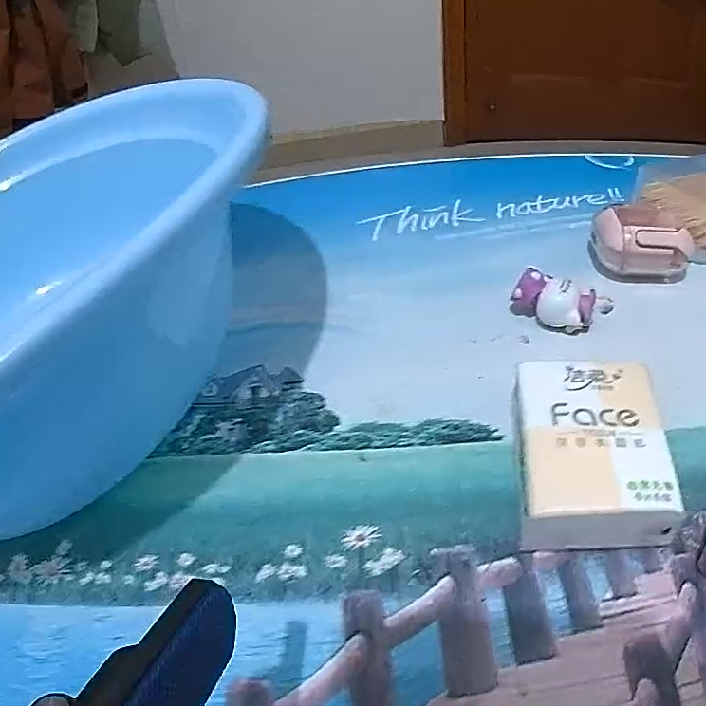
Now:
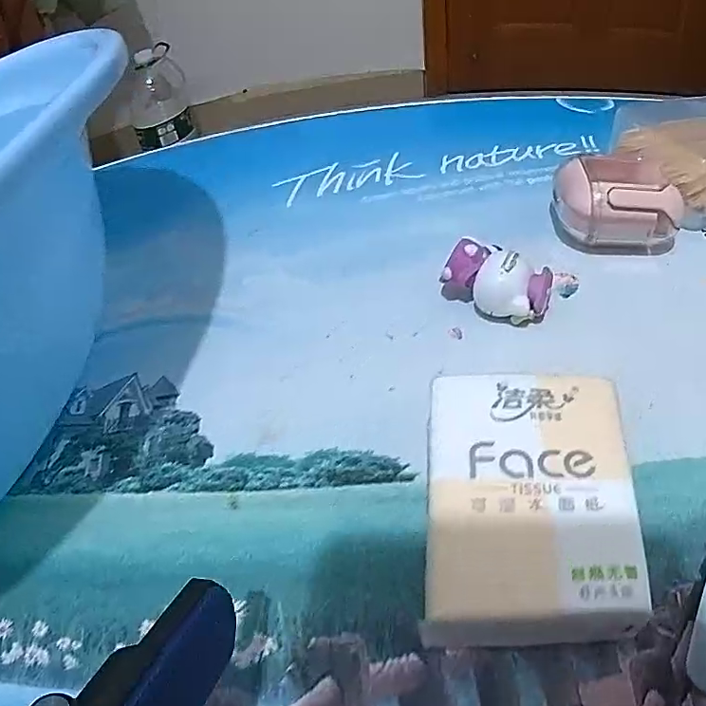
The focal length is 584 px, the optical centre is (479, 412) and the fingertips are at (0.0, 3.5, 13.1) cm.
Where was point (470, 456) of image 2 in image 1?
[551, 412]
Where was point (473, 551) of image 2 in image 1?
[559, 473]
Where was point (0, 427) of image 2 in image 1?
[154, 400]
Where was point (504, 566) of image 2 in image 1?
[581, 482]
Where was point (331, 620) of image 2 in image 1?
[447, 536]
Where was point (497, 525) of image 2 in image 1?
[575, 456]
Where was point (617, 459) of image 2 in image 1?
[653, 416]
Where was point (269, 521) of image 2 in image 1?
[391, 469]
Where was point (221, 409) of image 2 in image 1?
[345, 390]
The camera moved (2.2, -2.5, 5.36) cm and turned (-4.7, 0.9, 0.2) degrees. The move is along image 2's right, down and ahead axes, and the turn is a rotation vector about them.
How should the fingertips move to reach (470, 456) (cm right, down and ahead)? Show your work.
Match in image 1: (551, 412)
Lens distortion: small
With the camera's turn undone = (551, 412) rotated by (4.7, -0.9, -0.2) degrees = (542, 364)
Parallax in y = 364 − 456 = -92 px
Pixels from centre = 364 − 412 = -48 px
Depth = (focal length × move down − pixels from centre × move ahead) / parallax = (584 × (-2.5) − (-48) × 5.36) / (-92) = (-1460 − (-257.28)) / (-92) = -1202.72 / (-92) = 13.1 cm
Right of the camera = (x − centre x) × depth / focal length = (470 − 479) × 13.1 / 584 = -0.2 cm
Down from the camera = (y − centre y) × depth / focal length = (456 − 412) × 13.1 / 584 = 1.0 cm
From the fingertips = (right, down, depth) − fingertips = (-0.2, 1.0, 13.1) − (0.0, 3.5, 13.1) = (-0.2, -2.5, 0.0) cm
Between the fingers? no
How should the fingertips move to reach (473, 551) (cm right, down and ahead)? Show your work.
Match in image 1: (559, 473)
Lens distortion: small
With the camera's turn undone = (559, 473) rotated by (4.7, -0.9, -0.2) degrees = (549, 425)
Parallax in y = 425 − 551 = -126 px
Pixels from centre = 425 − 412 = 13 px
Depth = (focal length × move down − pixels from centre × move ahead) / parallax = (584 × (-2.5) − 13 × 5.36) / (-126) = (-1460 − 69.68) / (-126) = -1529.68 / (-126) = 12.1 cm
Right of the camera = (x − centre x) × depth / focal length = (473 − 479) × 12.1 / 584 = -0.1 cm
Down from the camera = (y − centre y) × depth / focal length = (551 − 412) × 12.1 / 584 = 2.9 cm
From the fingertips = (right, down, depth) − fingertips = (-0.1, 2.9, 12.1) − (0.0, 3.5, 13.1) = (-0.1, -0.6, -1.0) cm
Between the fingers? yes
